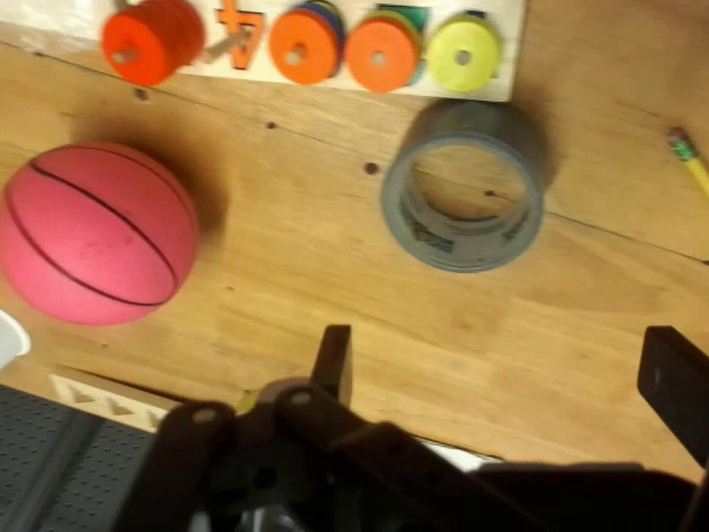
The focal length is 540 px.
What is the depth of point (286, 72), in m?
0.28
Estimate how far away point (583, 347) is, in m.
0.41
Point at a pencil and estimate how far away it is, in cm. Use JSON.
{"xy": [680, 145], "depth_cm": 29.1}
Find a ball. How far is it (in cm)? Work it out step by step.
Location: (93, 227)
Edges: (95, 142), (95, 324)
Size in pixels = 324 - 142 = 182 px
Physical size ~ 11.2 cm
Depth = focal length * physical size / size in pixels = 540 * 11.2 / 182 = 33.2 cm
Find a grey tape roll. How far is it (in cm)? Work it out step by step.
Location: (461, 244)
Edges: (449, 271), (481, 102)
Size in pixels = sqrt((481 - 449)**2 + (271 - 102)**2) = 172 px
Physical size ~ 9.8 cm
Depth = focal length * physical size / size in pixels = 540 * 9.8 / 172 = 30.8 cm
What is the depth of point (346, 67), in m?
0.30
